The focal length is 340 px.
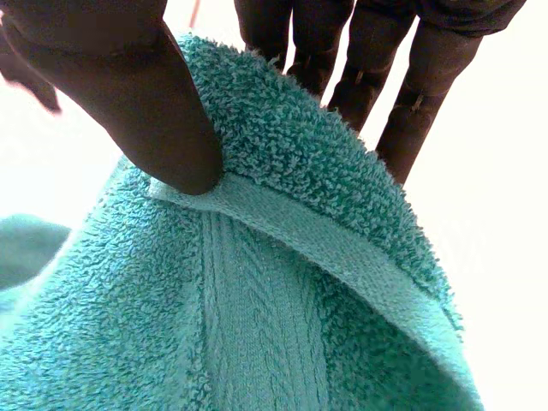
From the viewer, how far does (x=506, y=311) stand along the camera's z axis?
1.551 feet

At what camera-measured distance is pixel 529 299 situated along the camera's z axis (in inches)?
18.02

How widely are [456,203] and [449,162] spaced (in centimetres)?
6.3

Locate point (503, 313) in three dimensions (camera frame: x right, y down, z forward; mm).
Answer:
(330, 158, 475)

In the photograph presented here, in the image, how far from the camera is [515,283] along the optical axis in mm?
466

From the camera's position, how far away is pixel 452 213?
50.6 centimetres

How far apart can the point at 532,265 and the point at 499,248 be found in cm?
4.2

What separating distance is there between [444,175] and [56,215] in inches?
22.19

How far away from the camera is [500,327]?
47.8 centimetres

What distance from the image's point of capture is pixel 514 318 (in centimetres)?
46.8

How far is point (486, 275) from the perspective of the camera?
0.484m

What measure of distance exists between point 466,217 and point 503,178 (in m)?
0.072

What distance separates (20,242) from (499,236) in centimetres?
61.0

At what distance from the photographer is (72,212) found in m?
0.474

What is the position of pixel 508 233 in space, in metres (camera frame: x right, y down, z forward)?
(0.332, 0.043, 0.468)

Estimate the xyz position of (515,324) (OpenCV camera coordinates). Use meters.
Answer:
(0.343, 0.170, 0.468)

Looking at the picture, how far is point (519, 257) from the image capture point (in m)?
0.461
